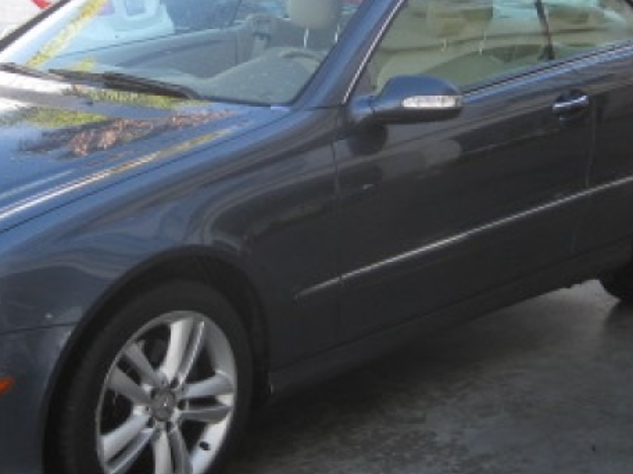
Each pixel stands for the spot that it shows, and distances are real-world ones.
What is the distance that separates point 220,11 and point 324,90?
0.76m

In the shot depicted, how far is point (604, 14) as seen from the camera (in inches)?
215

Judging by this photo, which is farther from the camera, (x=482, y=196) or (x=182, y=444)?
(x=482, y=196)

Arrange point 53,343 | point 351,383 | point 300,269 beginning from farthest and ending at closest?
point 351,383, point 300,269, point 53,343

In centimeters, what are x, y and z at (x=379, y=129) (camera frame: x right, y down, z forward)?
(19, -32, 425)

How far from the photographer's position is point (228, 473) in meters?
4.17

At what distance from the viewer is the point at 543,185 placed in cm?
490

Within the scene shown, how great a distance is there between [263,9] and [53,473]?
1.84 metres

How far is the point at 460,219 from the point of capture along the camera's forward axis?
15.0 ft

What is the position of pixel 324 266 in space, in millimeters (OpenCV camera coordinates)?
(21, 85, 4111)

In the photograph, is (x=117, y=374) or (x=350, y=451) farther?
(x=350, y=451)

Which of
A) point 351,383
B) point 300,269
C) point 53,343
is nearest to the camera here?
point 53,343

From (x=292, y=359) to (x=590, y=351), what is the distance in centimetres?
167

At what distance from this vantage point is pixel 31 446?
3.45 meters

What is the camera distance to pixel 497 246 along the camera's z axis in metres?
4.74

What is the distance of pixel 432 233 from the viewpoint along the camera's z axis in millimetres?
4461

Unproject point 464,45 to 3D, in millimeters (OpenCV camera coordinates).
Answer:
(500, -651, 4800)

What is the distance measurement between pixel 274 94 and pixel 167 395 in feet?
3.42

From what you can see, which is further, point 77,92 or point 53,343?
point 77,92

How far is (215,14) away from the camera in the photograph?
480 cm

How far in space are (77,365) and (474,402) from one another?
174 centimetres

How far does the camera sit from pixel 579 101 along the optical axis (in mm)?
5008

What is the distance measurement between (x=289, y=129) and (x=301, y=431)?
1.03m
